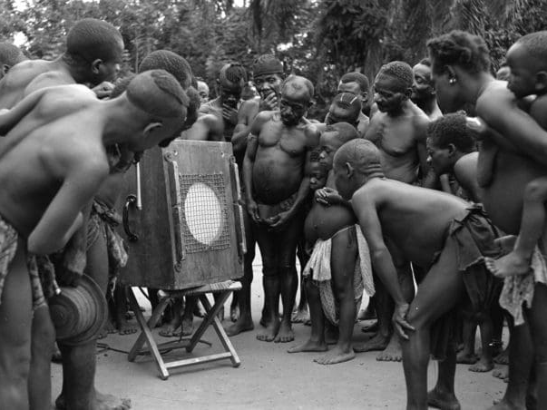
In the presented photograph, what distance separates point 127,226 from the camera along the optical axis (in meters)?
5.13

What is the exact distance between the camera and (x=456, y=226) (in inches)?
165

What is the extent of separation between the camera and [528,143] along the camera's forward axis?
11.1ft

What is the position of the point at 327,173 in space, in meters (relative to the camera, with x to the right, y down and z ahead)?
(0.41, -0.24, 6.01)

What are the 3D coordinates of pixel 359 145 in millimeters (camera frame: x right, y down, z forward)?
(523, -361, 4728)

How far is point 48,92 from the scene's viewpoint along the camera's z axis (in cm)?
334

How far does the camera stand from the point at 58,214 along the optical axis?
9.88ft

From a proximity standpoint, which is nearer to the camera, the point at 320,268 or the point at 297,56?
the point at 320,268

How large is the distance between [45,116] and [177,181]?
72.5 inches

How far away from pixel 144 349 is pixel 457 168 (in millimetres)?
2745

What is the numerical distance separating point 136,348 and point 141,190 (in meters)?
1.16

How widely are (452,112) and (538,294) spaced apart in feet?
4.78

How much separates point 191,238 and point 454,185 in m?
2.05

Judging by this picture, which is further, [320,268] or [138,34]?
[138,34]

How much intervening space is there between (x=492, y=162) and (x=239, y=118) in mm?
3519

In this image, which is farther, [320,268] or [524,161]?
[320,268]

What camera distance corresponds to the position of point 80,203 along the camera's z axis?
304 centimetres

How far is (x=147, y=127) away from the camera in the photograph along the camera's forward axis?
3.22m

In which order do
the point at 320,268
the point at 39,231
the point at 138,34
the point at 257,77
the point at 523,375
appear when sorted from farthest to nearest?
the point at 138,34, the point at 257,77, the point at 320,268, the point at 523,375, the point at 39,231

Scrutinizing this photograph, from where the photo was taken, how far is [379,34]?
12.9 metres

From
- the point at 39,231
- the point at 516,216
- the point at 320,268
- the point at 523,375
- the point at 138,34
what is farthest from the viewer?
the point at 138,34

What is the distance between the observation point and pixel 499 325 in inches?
221

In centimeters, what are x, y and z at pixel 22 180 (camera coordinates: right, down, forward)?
(-101, -10, 315)
